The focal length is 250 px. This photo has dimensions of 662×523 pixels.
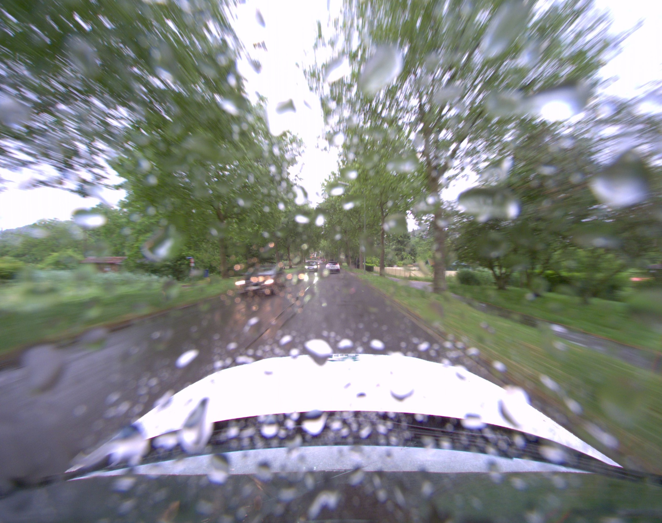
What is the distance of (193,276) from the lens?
32.4 m

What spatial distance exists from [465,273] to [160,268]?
36.7 metres

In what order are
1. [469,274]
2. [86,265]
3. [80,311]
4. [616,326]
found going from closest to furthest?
1. [80,311]
2. [616,326]
3. [469,274]
4. [86,265]

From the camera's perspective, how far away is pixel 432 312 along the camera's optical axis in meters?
6.66

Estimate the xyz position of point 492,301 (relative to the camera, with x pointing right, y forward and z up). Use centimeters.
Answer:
(998, 1580, -263)

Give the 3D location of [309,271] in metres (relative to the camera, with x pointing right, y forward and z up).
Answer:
(-3.94, 37.64, -1.77)

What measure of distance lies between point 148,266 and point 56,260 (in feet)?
31.9

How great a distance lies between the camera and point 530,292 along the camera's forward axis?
20160 millimetres

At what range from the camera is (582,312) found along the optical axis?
41.8 feet

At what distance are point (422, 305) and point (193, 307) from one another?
8.35 meters

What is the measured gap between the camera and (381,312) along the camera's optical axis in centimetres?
730

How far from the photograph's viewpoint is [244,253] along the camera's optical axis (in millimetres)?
58370

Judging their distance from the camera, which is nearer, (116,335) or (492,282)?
(116,335)

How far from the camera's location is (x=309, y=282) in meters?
18.1

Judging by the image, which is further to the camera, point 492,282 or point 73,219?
point 73,219

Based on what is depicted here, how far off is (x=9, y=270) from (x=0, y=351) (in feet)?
81.9

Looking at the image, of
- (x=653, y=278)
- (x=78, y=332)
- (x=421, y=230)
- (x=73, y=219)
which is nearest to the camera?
(x=78, y=332)

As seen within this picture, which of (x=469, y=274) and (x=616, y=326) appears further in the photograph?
(x=469, y=274)

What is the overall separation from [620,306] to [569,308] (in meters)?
3.33

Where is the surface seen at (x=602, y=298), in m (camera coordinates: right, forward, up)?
(18.02, 16.75, -2.55)

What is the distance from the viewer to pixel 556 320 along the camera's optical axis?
11.1 metres

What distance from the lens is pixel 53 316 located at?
5.36 meters

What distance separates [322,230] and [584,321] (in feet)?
137
